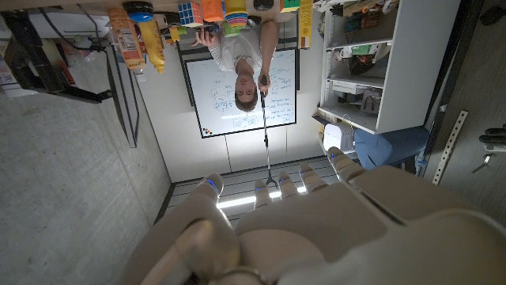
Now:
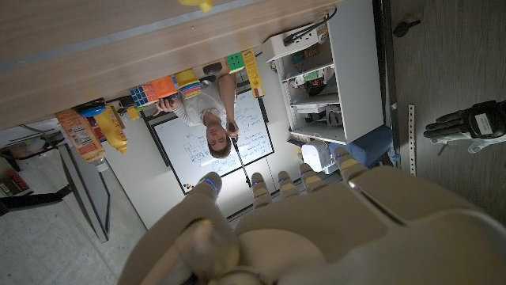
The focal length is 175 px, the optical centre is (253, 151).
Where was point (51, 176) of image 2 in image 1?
[91, 82]
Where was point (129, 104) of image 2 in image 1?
[173, 22]
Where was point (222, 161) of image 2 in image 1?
[243, 116]
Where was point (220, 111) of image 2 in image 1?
[255, 61]
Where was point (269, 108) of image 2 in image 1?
[303, 76]
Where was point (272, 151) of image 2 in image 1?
[294, 122]
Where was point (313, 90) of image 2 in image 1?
[358, 68]
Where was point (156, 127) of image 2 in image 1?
[188, 64]
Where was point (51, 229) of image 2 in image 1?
[88, 129]
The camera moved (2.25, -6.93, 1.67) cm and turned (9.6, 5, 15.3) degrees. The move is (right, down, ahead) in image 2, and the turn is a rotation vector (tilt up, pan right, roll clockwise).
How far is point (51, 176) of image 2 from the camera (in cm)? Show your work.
Match in image 1: (91, 82)
Lens distortion: small, but non-square pixels can throw off triangulation
Estimated depth ≈ 124.8 cm
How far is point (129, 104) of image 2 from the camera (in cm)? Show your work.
Match in image 1: (173, 22)
Lens distortion: small, but non-square pixels can throw off triangulation
Estimated depth ≈ 70.3 cm
